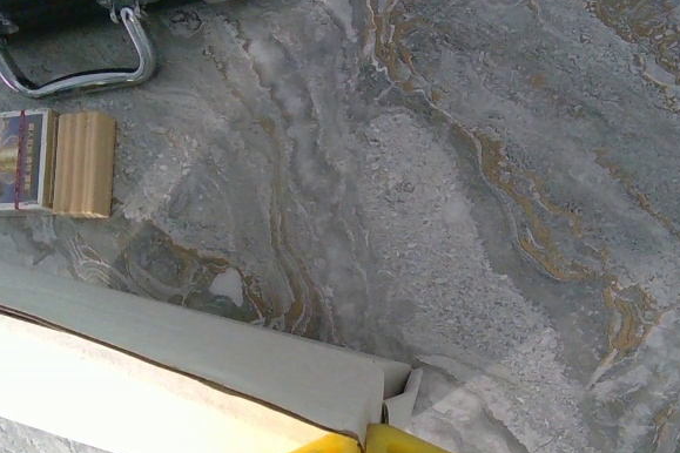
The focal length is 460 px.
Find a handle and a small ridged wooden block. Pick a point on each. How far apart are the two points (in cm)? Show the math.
Handle: at (89, 81), depth ≈ 27.1 cm
Small ridged wooden block: at (83, 166), depth ≈ 26.2 cm
Difference across the image ≈ 5.3 cm
Depth difference = 27.1 - 26.2 = 0.9 cm
Distance = sqrt(difference across the image^2 + depth difference^2) = sqrt(5.3^2 + 0.9^2) = 5.4 cm
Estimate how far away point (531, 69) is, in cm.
22.3
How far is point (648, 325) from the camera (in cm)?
20.4
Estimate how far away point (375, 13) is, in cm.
24.3
